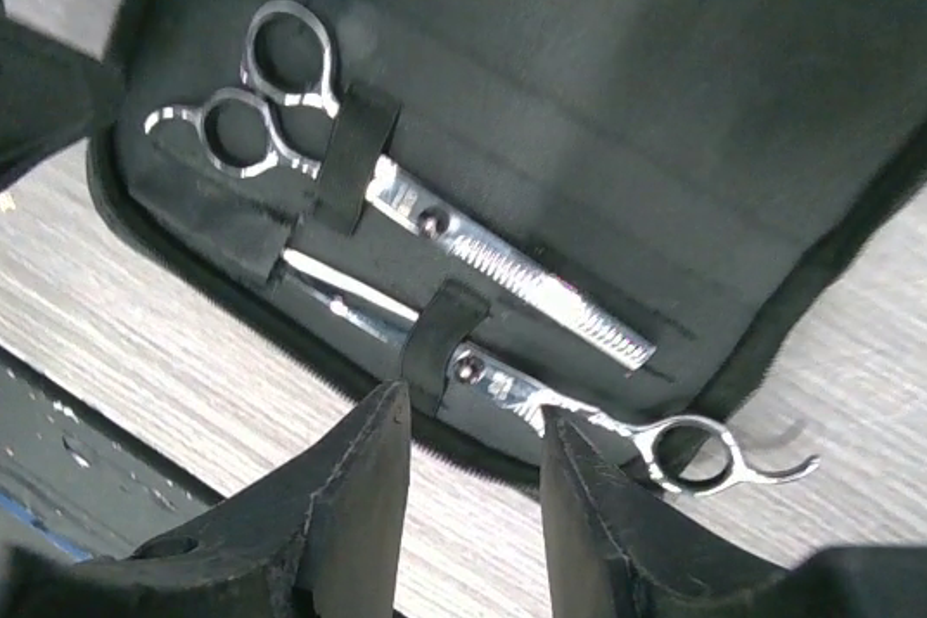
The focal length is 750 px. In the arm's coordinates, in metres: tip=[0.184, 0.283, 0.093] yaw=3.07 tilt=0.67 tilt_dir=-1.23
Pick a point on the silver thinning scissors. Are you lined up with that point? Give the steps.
Silver thinning scissors: pixel (400, 196)
Spot straight below the gripper: (546, 337)
Offset right in the picture: about -0.041 m
Offset up in the picture: about 0.040 m
Picture right, in the arm's axes = (cos(yaw), sin(yaw)) = (cos(3.07), sin(3.07)) = (-0.997, 0.072)
Picture up, in the arm's axes = (-sin(yaw), cos(yaw)) = (-0.072, -0.997)
Move = offset right * picture right + offset up * picture up = -0.041 * (-0.997, 0.072) + 0.040 * (-0.072, -0.997) = (0.038, -0.043) m
Goal = tip + move = (0.184, 0.283) + (0.038, -0.043) = (0.222, 0.240) m
Length of the move = sqrt(0.038^2 + (-0.043)^2) = 0.057 m
Lined up (within 0.02 m)? 0.057 >= 0.02, so no
